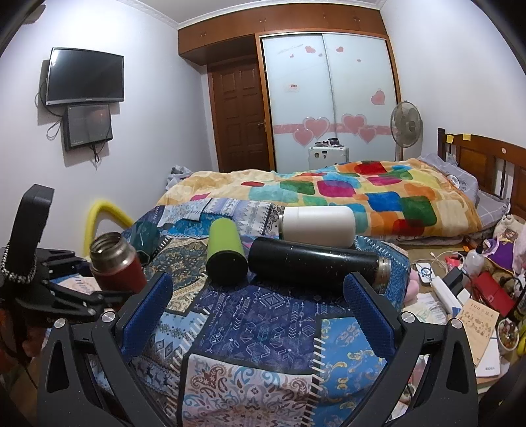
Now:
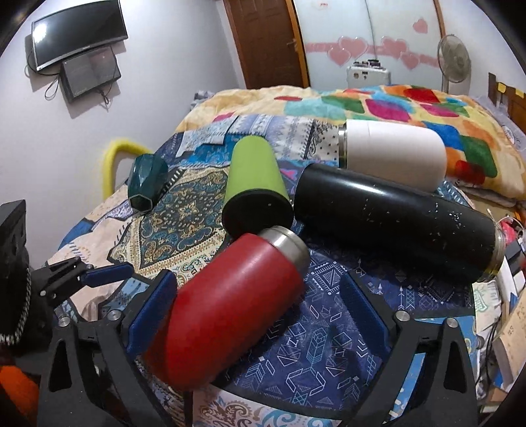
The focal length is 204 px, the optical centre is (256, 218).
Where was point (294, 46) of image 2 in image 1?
[264, 126]
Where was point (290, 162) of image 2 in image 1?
[249, 237]
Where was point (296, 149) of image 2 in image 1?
[256, 227]
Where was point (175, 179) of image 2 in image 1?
[164, 244]
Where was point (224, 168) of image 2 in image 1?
[202, 240]
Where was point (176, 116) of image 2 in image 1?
[154, 186]
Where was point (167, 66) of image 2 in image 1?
[151, 136]
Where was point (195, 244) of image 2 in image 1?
[185, 286]
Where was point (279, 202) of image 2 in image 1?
[240, 258]
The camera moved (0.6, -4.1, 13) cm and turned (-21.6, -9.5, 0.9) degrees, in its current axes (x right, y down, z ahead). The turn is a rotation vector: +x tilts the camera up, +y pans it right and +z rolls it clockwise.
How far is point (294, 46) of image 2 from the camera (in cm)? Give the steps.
Same point in image 1: (264, 126)
Lens distortion: too large to triangulate
Estimated depth ≈ 179.2 cm
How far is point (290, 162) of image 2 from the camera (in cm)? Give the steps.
Same point in image 1: (249, 237)
Lens distortion: small
Without the rotation = (249, 237) rotated by (21.6, 9.5, -0.9) degrees = (283, 158)
Parallax in x = 283 − 290 = -7 px, too small to triangulate
Estimated depth ≈ 31.3 cm
